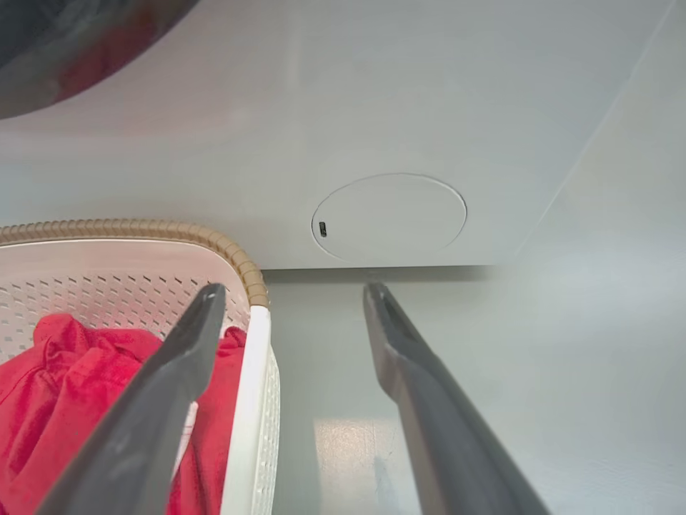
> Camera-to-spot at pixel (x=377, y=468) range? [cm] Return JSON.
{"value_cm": 25.1}
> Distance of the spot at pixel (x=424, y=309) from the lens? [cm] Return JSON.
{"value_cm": 32.4}
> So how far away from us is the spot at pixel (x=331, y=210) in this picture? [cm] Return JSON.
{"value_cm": 25.8}
